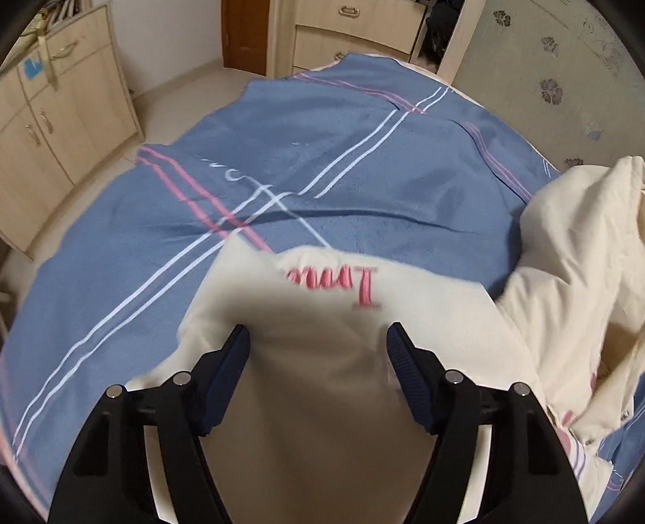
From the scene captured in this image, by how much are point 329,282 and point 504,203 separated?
252mm

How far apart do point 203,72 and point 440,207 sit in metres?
1.893

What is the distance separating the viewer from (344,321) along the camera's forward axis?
0.124 metres

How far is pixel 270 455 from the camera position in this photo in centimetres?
9.3

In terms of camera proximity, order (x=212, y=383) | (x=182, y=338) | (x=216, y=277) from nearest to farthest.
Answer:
(x=212, y=383), (x=182, y=338), (x=216, y=277)

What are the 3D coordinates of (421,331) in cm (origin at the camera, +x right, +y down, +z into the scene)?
(5.3, 3.7, 12.3)

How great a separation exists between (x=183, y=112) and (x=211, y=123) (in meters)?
1.221

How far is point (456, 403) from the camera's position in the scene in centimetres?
5.7

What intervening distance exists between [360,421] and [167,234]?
6.45 inches

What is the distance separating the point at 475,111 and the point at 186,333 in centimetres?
53.8

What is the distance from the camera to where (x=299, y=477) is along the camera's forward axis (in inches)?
3.55

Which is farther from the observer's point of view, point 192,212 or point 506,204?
point 506,204

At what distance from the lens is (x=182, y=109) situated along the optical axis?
3.422 feet

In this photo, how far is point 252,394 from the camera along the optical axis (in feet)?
0.343

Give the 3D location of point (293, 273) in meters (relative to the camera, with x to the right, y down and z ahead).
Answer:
(-0.016, 0.006, 0.135)

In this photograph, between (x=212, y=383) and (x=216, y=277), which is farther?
(x=216, y=277)

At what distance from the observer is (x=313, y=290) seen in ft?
0.428

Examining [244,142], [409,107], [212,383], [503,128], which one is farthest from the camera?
[503,128]

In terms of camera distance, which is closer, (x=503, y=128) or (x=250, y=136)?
(x=250, y=136)

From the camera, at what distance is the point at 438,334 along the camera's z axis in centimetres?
12.2

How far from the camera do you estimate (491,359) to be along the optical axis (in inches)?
4.47

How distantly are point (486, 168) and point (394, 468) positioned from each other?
1.106ft

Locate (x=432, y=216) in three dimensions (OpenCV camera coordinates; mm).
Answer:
(93, -39, 196)
